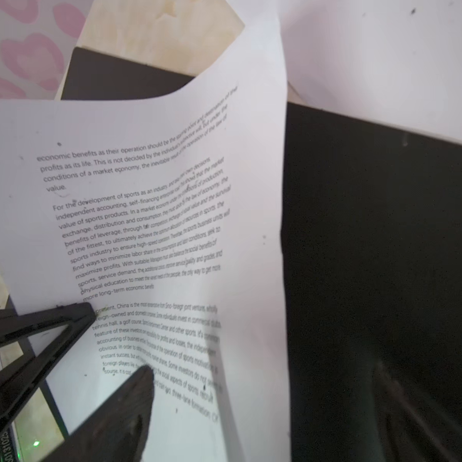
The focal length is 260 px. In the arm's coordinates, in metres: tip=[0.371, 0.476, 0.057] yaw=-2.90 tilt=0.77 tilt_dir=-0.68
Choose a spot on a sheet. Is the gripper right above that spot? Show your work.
Sheet: at (126, 198)
Where the gripper would land: (299, 348)
Offset right in the image: about -0.108 m
Offset up in the image: about 0.080 m
Image right, in the arm's axes = (cos(yaw), sin(yaw)) = (cos(-2.90), sin(-2.90)) = (-0.971, -0.239)
Image up, in the arm's axes = (-sin(yaw), cos(yaw)) = (0.239, -0.971)
Move = offset right * image right + offset up * image up = -0.108 * (-0.971, -0.239) + 0.080 * (0.239, -0.971) = (0.124, -0.052) m
Target = tip + move = (0.371, 0.476) + (0.124, -0.052) = (0.495, 0.424) m
Distance to move = sqrt(0.124^2 + (-0.052)^2) = 0.134 m
Lined up (within 0.02 m)? 0.134 >= 0.02, so no
